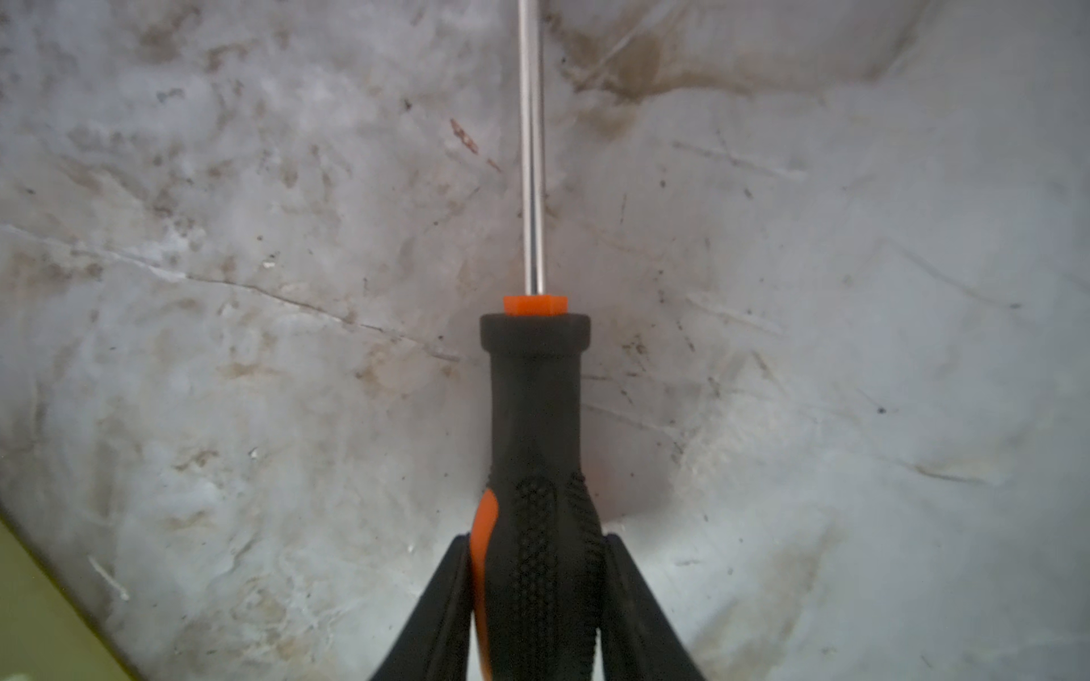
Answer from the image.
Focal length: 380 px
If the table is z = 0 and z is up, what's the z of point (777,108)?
0 mm
